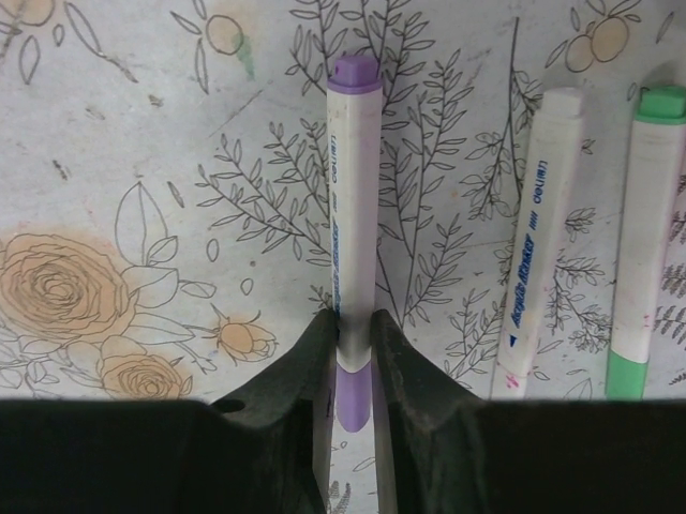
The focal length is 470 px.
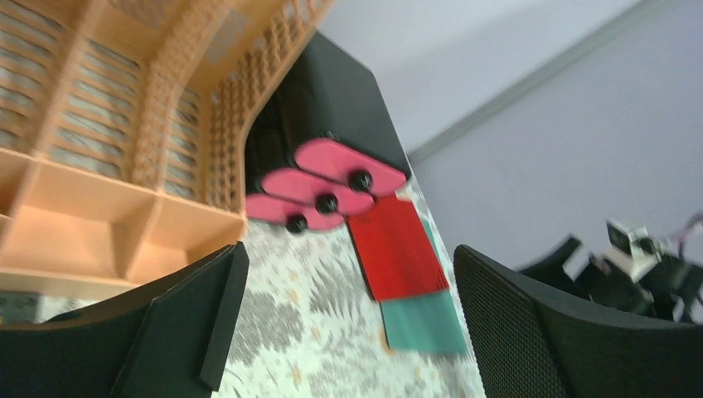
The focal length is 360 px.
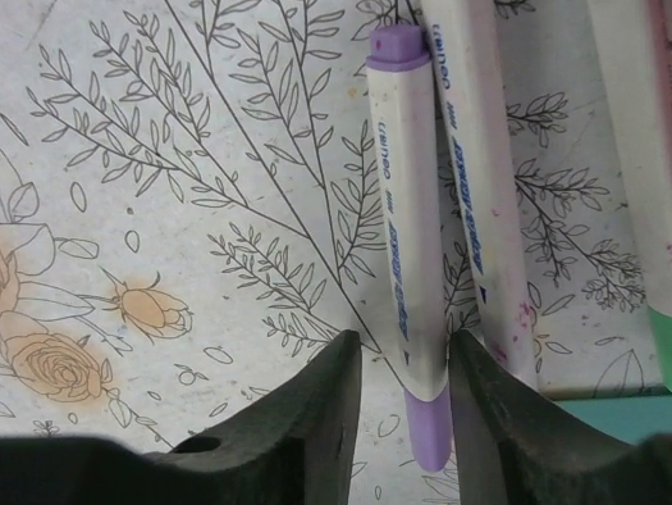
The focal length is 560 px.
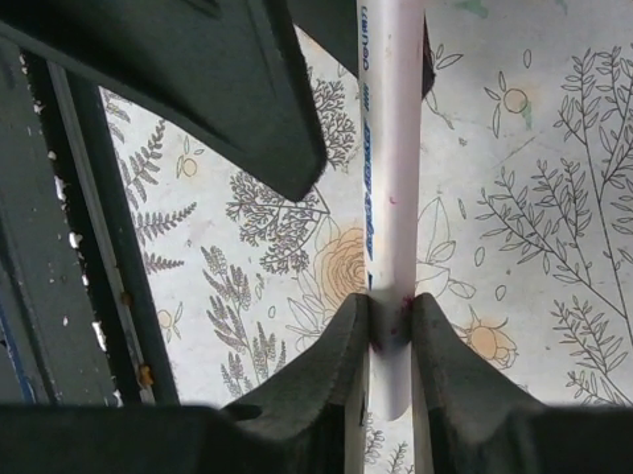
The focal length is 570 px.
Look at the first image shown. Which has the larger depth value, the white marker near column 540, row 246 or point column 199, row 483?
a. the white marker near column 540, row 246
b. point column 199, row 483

a

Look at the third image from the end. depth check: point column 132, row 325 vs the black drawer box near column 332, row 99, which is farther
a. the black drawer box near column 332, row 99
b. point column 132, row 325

a

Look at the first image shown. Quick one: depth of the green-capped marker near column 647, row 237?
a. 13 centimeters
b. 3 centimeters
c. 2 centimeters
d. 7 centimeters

a

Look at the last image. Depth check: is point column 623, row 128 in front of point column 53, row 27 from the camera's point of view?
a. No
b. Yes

a

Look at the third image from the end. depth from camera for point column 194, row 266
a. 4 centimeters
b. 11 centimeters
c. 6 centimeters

b

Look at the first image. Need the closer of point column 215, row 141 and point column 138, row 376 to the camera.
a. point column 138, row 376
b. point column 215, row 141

b

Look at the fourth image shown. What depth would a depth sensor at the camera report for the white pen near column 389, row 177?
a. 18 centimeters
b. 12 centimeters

b

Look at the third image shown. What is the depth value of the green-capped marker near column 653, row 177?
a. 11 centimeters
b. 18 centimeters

a

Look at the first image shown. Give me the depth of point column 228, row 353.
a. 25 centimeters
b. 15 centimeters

b

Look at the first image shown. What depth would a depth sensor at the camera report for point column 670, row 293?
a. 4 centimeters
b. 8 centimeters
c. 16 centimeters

c

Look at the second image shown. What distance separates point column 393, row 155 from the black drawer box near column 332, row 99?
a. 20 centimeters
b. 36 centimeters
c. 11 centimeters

c

